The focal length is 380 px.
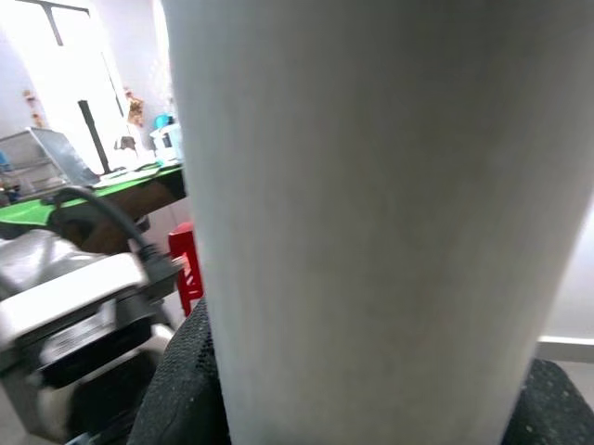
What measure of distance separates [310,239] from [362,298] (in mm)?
11

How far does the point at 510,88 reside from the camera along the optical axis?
1.72 inches

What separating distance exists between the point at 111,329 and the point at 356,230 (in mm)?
109

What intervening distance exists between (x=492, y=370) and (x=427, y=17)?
0.050 metres

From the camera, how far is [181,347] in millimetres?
68

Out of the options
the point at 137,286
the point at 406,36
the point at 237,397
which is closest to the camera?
the point at 406,36

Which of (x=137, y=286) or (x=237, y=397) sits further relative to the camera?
(x=137, y=286)

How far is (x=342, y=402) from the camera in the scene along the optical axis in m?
0.059

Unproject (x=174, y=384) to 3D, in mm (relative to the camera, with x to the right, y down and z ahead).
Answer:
(-20, 27, 62)

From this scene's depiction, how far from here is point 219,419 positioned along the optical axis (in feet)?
0.211

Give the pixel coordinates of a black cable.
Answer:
(118, 216)

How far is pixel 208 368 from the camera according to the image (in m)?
0.065

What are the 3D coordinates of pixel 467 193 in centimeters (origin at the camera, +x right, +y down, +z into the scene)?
(2.1, -0.3, 4.6)

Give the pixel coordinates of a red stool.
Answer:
(186,259)

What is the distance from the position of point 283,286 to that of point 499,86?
3.7 cm

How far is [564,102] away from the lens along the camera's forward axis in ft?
0.147

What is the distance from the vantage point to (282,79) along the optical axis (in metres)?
0.045

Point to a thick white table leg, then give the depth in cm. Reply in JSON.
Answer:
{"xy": [370, 212], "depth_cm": 4.8}

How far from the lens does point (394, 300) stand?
51 millimetres

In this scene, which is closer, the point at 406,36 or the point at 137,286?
the point at 406,36
